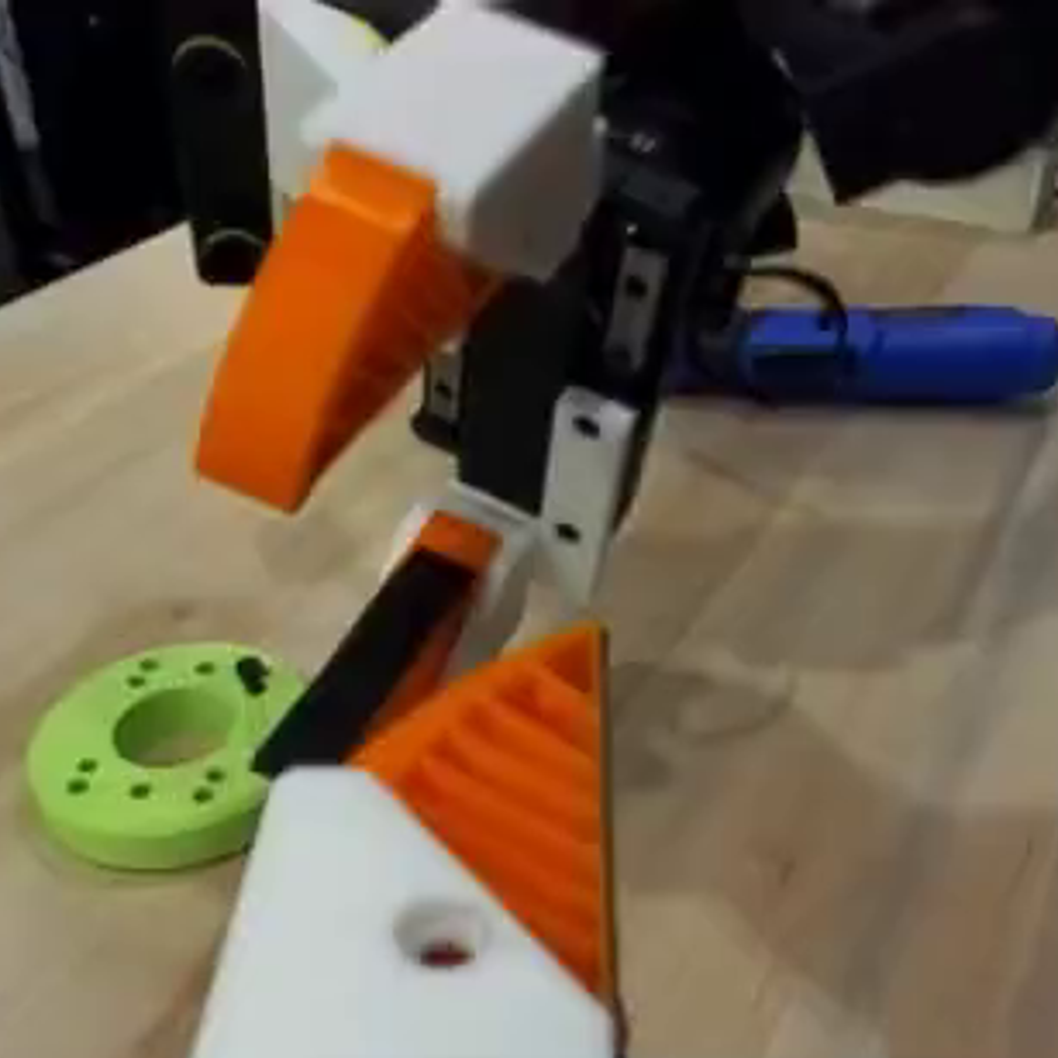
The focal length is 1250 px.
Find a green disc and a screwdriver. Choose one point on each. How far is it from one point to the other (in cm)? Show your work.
Green disc: at (149, 790), depth ≈ 38.1 cm
Screwdriver: at (877, 356), depth ≈ 59.5 cm
Offset in the image plane ≈ 32.2 cm
Depth offset = 59.5 - 38.1 = 21.4 cm
Distance = √(offset in the image plane² + depth offset²) = √(32.2² + 21.4²) = 38.7 cm
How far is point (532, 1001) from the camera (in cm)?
12.6
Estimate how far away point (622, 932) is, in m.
0.362
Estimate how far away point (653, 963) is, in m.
0.354
